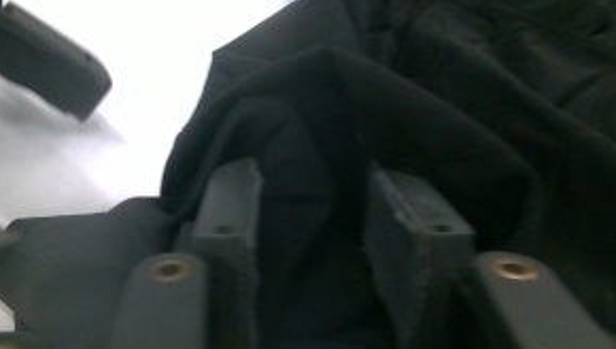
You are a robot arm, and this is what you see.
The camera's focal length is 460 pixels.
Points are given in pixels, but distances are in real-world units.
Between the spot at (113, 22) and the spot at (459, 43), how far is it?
146 millimeters
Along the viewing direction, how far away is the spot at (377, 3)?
197 millimeters
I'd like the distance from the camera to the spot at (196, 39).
195 millimeters
